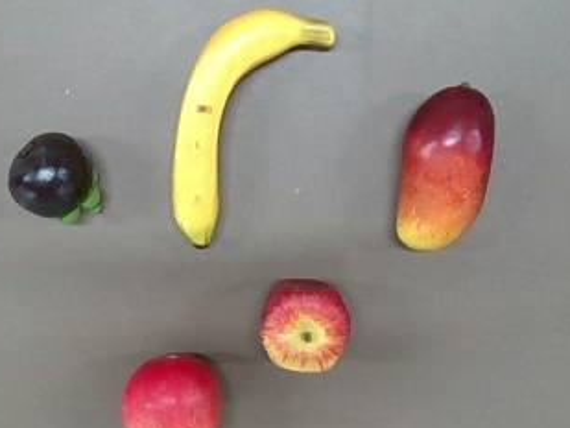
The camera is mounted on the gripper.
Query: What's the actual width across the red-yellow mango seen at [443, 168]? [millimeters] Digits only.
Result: 62
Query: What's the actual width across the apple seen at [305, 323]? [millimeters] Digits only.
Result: 64
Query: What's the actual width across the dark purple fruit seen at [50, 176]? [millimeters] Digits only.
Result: 63
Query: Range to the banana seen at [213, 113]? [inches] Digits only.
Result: 20
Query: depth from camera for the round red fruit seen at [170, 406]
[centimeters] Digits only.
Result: 52
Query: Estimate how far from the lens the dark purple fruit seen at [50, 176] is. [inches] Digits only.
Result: 20
